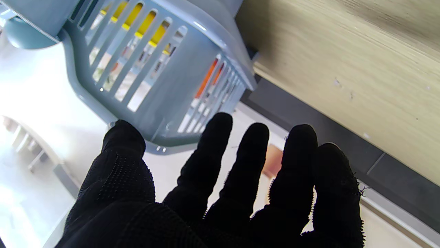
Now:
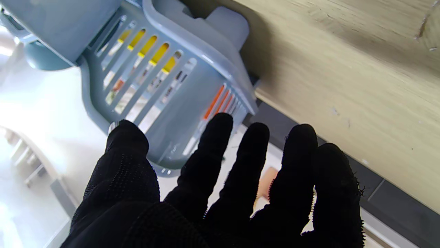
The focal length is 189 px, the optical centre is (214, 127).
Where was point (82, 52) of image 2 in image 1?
[63, 25]
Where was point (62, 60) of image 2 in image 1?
[45, 37]
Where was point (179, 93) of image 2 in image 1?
[169, 68]
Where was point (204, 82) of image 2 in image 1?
[196, 53]
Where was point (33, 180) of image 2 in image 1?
[36, 166]
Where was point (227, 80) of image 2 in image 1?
[222, 50]
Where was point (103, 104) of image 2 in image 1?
[91, 82]
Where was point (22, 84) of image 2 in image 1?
[13, 69]
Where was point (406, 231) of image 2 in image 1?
[404, 202]
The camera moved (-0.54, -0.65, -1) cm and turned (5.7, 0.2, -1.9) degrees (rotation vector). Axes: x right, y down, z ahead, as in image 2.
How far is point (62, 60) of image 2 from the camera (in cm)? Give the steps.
In image 1: (45, 37)
Lens distortion: small
With the camera's turn undone = (45, 37) rotated by (-5.7, -0.2, 1.9) degrees = (54, 54)
Parallax in x = 54 - 62 = -8 px, too small to triangulate
Depth by eye ≈ 28.7 cm
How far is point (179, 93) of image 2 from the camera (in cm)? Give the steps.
In image 1: (169, 68)
Lens distortion: small
With the camera's turn undone = (169, 68) rotated by (-5.7, -0.2, 1.9) degrees = (171, 87)
Parallax in x = 171 - 179 = -8 px, too small to triangulate
Depth by eye ≈ 20.1 cm
